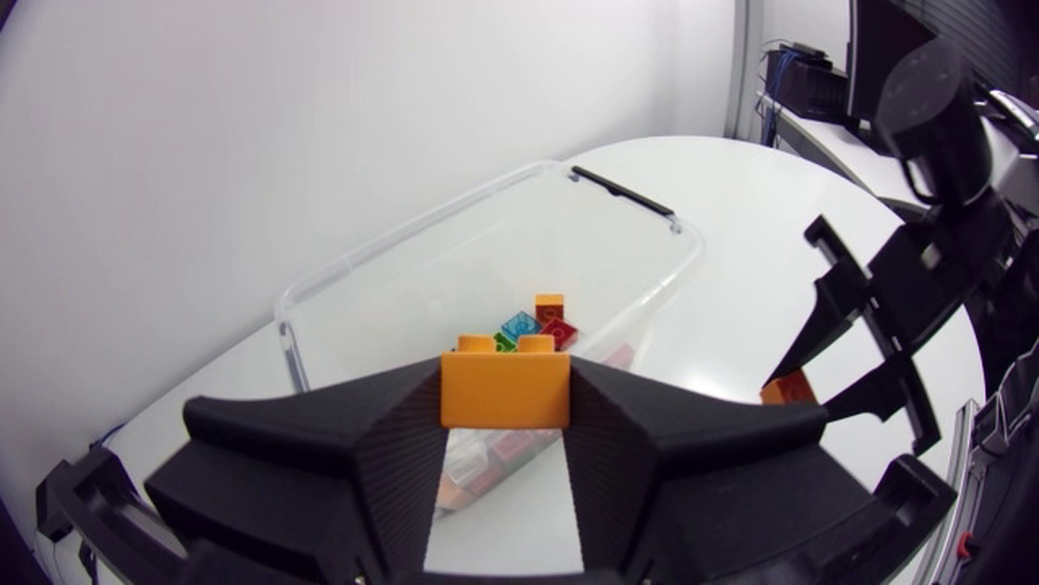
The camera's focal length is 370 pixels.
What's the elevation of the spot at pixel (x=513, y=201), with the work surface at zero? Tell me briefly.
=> Its height is 0.156 metres.
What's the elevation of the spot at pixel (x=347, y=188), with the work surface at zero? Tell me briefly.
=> Its height is 0.123 metres.
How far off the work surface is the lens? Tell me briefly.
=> The camera is at 0.335 metres.
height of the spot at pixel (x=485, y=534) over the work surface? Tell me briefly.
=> Its height is 0.000 metres.
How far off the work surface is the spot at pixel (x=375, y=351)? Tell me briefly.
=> It's 0.085 metres up.
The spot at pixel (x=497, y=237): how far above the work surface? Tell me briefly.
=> Its height is 0.128 metres.
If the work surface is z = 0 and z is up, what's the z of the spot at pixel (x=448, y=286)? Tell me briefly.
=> It's 0.106 metres up.
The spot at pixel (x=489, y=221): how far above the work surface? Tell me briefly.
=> It's 0.147 metres up.
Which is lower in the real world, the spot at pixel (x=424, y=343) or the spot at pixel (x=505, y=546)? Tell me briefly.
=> The spot at pixel (x=505, y=546) is lower.
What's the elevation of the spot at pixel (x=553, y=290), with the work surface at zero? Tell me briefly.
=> Its height is 0.029 metres.
